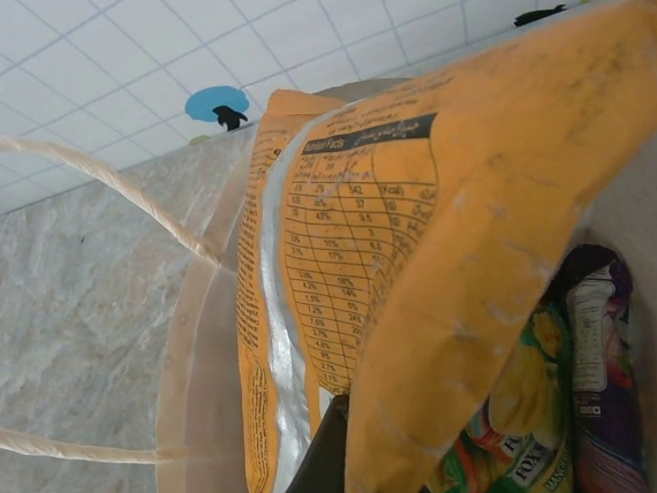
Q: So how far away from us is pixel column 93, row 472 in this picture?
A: ~51 cm
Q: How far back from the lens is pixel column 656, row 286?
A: ~20 cm
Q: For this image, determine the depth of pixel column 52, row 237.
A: ~71 cm
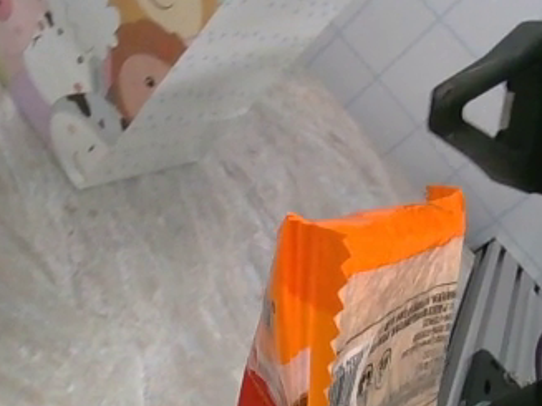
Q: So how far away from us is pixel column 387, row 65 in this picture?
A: ~71 cm
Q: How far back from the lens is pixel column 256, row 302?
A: ~41 cm
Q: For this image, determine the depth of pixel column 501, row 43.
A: ~23 cm
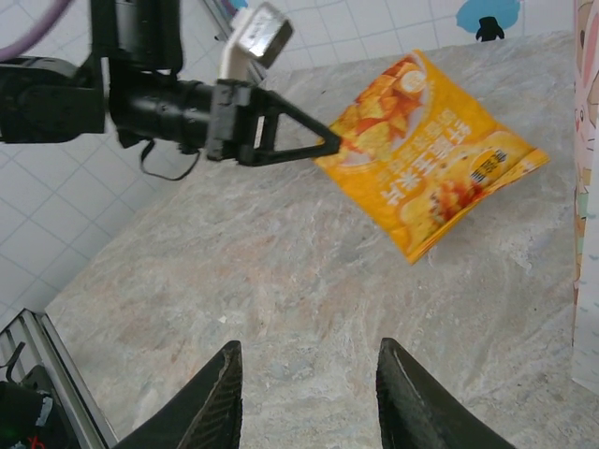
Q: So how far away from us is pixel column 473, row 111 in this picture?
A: ~30 cm
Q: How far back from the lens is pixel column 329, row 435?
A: ~29 cm
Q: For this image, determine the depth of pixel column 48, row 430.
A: ~44 cm
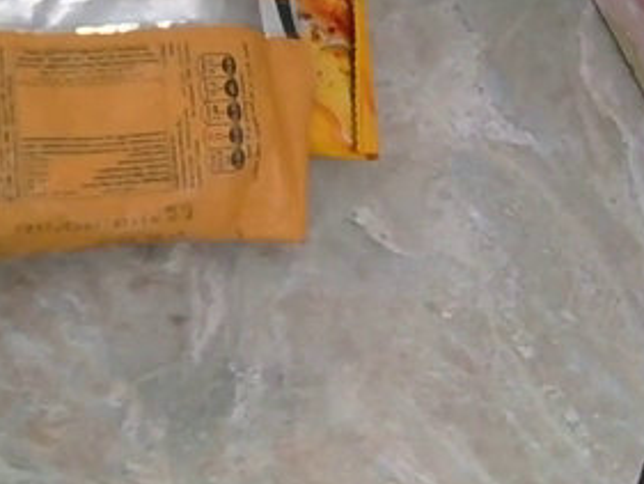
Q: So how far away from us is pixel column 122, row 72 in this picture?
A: ~28 cm
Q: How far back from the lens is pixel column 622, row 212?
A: ~36 cm
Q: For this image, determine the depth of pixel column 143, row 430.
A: ~27 cm
